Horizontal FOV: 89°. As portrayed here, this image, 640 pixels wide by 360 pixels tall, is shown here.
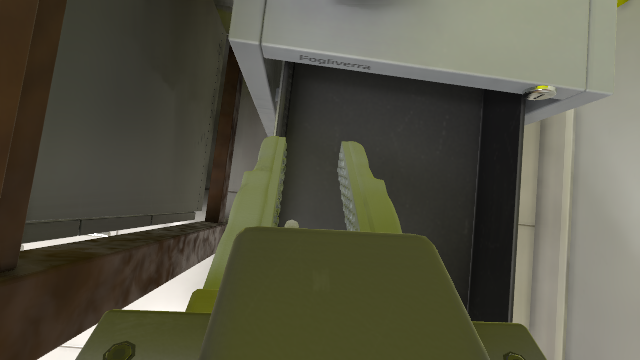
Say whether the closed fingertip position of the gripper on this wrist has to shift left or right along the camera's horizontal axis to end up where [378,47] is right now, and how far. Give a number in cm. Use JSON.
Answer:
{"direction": "right", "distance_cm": 4.4}

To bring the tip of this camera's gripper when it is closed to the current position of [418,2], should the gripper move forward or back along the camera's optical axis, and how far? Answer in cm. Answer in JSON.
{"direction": "forward", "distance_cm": 6.6}

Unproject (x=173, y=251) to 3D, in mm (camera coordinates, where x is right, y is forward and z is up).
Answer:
(-163, 366, -79)

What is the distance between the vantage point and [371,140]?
0.331 m

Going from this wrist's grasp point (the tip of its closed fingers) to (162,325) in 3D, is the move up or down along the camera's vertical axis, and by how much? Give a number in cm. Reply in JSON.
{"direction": "down", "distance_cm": 3.9}

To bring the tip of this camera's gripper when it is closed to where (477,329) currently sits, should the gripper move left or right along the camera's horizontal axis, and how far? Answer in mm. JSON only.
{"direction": "right", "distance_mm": 34}

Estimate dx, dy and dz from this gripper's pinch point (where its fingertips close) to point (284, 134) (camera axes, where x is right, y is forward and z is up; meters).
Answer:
(-0.030, 0.148, 0.030)

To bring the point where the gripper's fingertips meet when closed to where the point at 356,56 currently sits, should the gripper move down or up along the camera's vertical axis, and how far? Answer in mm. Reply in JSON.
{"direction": "up", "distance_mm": 72}

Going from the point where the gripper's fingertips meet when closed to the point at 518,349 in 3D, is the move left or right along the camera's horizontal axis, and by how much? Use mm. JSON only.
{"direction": "right", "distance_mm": 40}

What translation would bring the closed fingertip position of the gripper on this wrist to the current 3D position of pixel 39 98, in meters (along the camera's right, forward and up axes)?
(-0.144, 0.005, 0.030)

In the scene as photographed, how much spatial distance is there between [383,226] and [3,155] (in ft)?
0.420

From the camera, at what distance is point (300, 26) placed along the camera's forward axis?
0.226m

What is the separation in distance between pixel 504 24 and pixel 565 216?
0.737 metres

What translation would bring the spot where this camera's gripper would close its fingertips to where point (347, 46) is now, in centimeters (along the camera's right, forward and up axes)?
(2.3, 5.9, 7.9)

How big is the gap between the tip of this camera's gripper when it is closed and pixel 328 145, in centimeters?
16.1

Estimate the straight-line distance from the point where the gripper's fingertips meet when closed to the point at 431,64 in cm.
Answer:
12.4

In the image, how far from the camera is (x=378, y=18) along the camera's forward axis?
23.1 cm

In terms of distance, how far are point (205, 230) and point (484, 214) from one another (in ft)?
1.229

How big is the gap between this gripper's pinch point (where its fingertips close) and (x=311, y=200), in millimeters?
157

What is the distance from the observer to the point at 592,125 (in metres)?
0.752
